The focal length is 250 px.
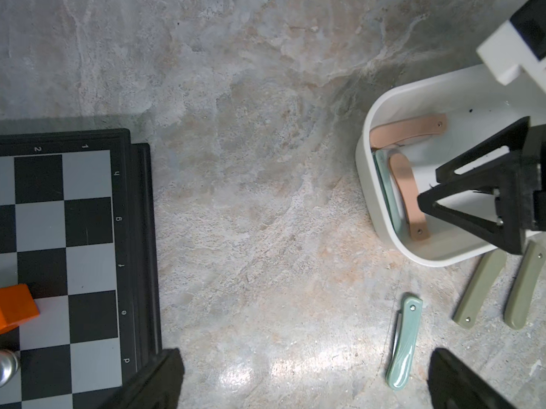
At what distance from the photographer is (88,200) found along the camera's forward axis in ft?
0.819

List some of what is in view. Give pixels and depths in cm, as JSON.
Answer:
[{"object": "chessboard", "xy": [42, 220], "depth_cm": 24.8}]

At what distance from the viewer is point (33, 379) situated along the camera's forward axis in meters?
0.238

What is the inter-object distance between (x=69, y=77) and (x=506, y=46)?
15.64 inches

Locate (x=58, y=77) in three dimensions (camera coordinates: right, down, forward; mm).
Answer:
(-224, -126, 304)

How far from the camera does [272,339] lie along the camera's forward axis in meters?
0.271

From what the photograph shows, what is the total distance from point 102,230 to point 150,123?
0.117 metres

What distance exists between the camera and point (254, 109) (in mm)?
297

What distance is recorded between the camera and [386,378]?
26.1 cm

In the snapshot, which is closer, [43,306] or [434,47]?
[43,306]

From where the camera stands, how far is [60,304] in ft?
0.790

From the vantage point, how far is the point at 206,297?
0.908ft

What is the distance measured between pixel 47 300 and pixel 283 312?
21.1 centimetres

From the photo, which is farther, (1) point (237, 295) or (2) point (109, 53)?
(2) point (109, 53)

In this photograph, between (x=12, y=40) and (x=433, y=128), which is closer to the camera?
(x=433, y=128)

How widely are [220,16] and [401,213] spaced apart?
298 millimetres

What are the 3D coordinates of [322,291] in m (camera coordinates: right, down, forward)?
(0.056, 0.091, 0.275)

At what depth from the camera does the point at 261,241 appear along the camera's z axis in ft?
0.924
